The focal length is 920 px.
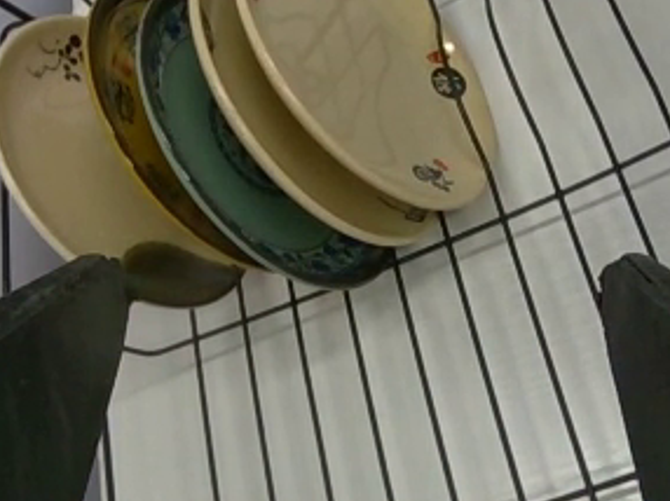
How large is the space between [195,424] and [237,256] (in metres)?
0.133

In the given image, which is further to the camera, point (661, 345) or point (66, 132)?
point (66, 132)

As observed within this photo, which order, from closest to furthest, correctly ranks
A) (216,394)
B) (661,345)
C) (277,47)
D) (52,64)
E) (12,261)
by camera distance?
(661,345)
(277,47)
(52,64)
(216,394)
(12,261)

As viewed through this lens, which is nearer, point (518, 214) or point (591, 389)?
point (591, 389)

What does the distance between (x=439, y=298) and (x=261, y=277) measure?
0.311 ft

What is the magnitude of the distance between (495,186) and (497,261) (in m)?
0.035

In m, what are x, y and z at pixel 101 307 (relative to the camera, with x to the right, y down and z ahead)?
(-0.036, 0.009, 0.146)

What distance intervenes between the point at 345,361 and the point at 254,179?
116mm

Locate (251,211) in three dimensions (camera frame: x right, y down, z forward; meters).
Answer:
(-0.030, -0.015, 0.343)

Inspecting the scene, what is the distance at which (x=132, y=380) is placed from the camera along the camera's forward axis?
0.479m

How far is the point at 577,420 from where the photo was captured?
1.210 ft

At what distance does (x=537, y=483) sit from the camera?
368 mm

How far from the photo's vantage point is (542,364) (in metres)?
0.381

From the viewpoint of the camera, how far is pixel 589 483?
0.357 meters

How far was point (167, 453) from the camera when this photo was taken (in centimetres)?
45.7

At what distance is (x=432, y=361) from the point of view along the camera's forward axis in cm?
40.5

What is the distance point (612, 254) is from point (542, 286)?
1.29 inches

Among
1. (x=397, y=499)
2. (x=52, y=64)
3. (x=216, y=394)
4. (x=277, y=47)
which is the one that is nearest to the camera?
(x=277, y=47)

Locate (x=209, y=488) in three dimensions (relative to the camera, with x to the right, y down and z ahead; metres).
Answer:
(-0.057, 0.109, 0.440)

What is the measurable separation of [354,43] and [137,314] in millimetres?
189

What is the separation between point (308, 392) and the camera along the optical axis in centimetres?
42.5

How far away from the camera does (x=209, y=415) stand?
1.480ft

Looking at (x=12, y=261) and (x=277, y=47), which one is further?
(x=12, y=261)
